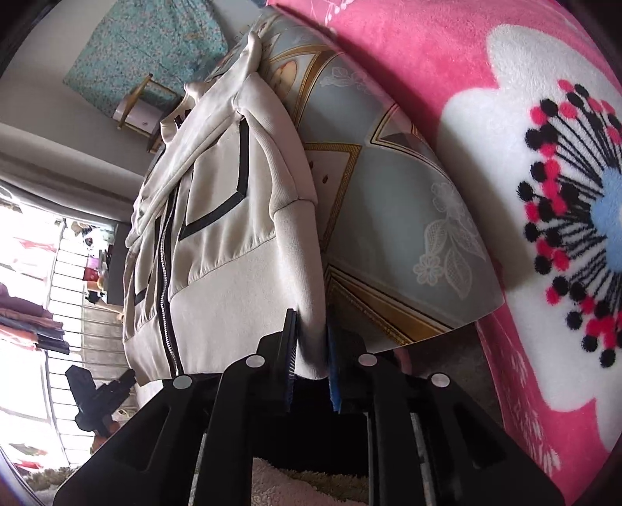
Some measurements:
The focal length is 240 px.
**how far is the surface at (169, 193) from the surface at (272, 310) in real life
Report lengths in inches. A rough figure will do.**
12 inches

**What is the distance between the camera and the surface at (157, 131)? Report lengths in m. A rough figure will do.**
1.12 meters

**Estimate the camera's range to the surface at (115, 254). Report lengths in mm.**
1232 millimeters

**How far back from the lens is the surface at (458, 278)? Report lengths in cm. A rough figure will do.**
8 centimeters

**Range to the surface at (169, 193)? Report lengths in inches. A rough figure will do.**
13 inches

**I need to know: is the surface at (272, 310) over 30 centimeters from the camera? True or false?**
False

